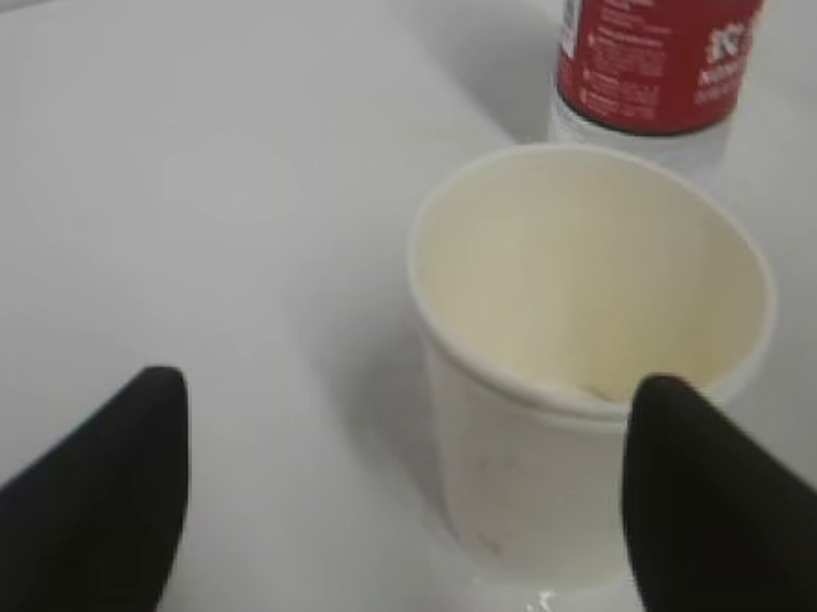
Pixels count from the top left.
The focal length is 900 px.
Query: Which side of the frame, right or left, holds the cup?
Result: right
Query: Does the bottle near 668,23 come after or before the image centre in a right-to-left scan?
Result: before
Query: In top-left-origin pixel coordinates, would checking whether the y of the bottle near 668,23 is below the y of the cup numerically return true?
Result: yes
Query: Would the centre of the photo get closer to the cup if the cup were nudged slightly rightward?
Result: no
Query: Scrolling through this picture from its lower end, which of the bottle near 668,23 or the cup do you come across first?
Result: the cup
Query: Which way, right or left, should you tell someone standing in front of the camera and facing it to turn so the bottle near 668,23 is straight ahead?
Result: left
